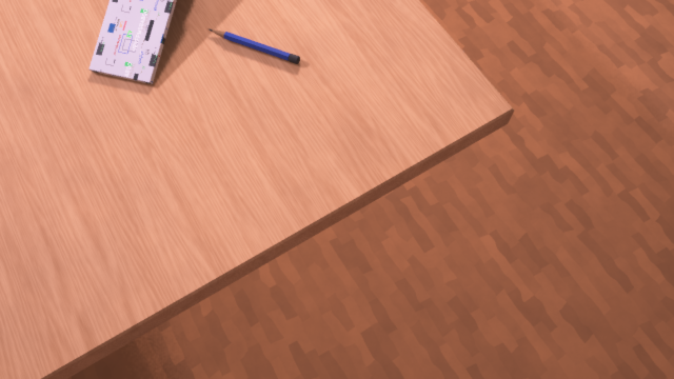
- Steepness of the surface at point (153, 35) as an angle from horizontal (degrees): 17 deg
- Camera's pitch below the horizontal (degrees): 66 deg
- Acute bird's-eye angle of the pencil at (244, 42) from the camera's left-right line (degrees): 23 deg
